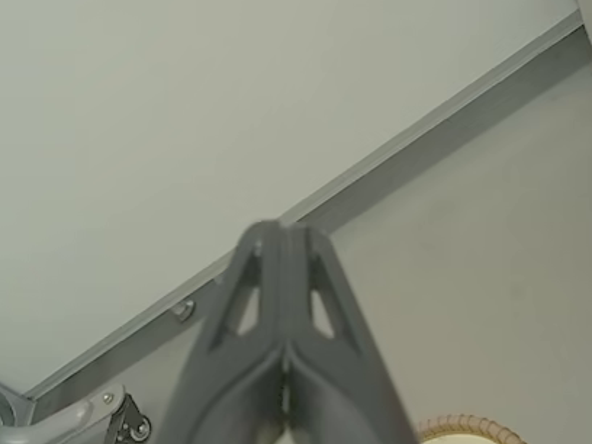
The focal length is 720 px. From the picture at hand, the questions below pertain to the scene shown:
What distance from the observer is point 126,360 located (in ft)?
3.41

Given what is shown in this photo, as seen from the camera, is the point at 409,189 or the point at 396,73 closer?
the point at 396,73

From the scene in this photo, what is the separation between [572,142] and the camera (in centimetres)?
74.1

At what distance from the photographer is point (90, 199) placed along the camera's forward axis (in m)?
0.83

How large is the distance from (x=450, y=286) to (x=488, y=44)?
26.2 centimetres

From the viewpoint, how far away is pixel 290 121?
0.80 meters

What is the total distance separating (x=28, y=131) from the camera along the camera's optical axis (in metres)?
0.77

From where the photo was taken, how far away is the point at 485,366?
0.65 meters

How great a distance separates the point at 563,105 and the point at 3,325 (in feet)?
2.45

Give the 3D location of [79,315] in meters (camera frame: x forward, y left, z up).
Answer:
(0.941, 0.286, -0.125)

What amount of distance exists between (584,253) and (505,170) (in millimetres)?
157

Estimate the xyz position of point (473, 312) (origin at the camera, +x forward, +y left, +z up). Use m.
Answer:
(0.691, -0.169, -0.086)

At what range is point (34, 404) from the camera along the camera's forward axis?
1031 millimetres

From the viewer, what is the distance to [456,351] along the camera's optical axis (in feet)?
2.22

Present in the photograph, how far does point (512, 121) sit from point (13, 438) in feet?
2.37

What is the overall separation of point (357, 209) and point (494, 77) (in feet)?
0.77

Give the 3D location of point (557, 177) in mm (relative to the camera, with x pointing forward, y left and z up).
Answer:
(727, -264, 45)

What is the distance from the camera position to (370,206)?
0.90m

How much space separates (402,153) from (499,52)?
0.19 metres
